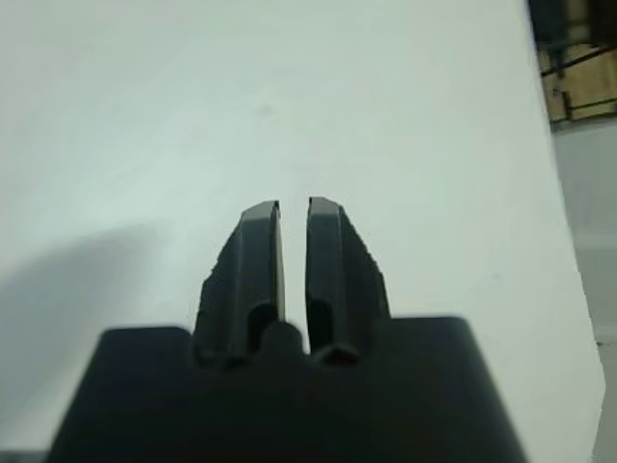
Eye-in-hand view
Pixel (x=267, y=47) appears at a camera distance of 7.0 inches.
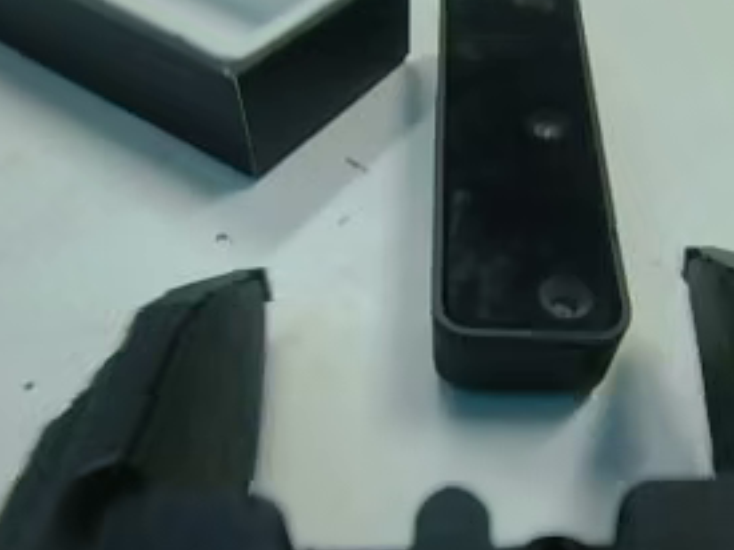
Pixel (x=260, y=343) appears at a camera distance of 4.5 inches.
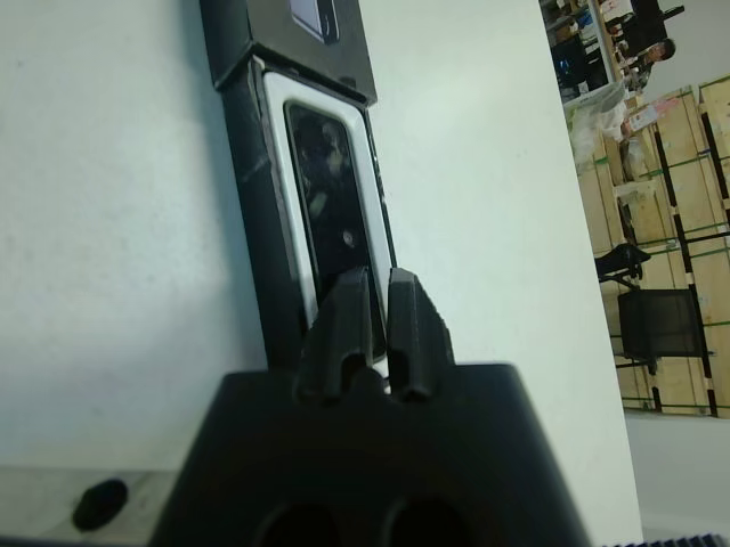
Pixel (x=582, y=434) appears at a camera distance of 13.4 inches.
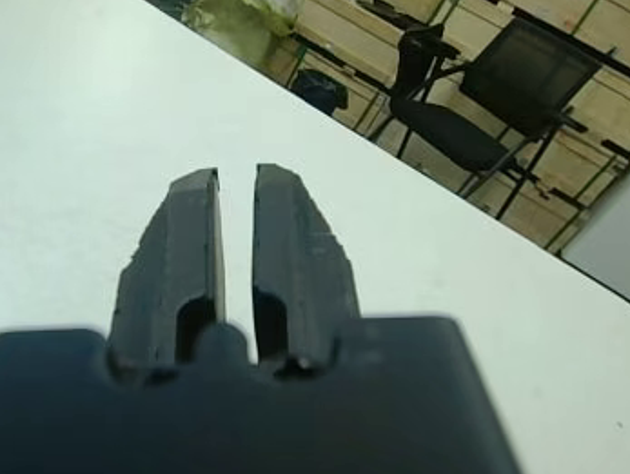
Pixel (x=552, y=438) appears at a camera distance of 13.8 inches.
